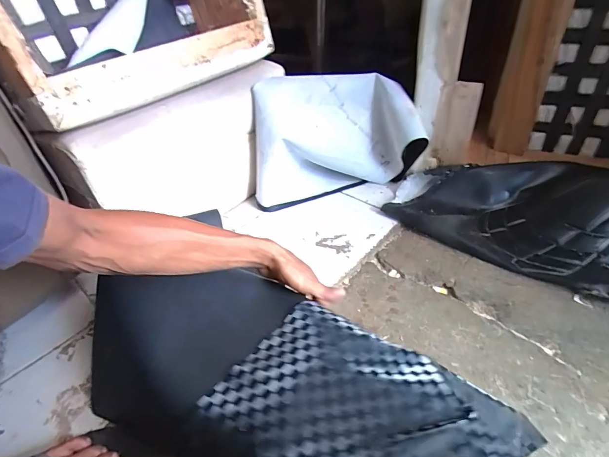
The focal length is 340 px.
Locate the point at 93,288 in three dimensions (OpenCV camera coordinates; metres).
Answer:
(-0.439, 0.126, 0.736)

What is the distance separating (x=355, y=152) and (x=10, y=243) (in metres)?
0.70

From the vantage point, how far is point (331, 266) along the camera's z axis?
708mm

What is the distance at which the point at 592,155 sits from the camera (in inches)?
34.28

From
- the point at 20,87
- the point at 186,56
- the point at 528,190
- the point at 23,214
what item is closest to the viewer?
the point at 23,214

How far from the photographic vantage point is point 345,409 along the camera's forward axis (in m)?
0.37

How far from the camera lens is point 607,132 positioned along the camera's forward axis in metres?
0.83

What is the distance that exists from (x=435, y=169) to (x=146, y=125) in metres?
0.66

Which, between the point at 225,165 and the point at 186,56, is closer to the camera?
the point at 186,56

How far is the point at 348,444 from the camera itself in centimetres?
34.3

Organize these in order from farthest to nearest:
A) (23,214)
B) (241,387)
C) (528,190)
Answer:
1. (528,190)
2. (241,387)
3. (23,214)

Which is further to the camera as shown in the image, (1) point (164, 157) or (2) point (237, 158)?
(2) point (237, 158)

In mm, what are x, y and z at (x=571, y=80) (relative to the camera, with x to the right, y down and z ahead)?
(639, -354, 800)

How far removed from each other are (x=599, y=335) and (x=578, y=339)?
0.126 feet

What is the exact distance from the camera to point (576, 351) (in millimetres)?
521

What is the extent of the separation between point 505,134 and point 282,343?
857mm

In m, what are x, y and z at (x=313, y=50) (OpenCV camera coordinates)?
(0.030, -0.589, 1.139)

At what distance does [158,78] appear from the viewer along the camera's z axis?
65.6 centimetres

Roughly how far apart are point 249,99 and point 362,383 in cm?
65.4

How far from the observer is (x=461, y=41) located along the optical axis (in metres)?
0.67

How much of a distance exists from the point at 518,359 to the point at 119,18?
3.318 feet

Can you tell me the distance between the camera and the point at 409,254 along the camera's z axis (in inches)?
29.04
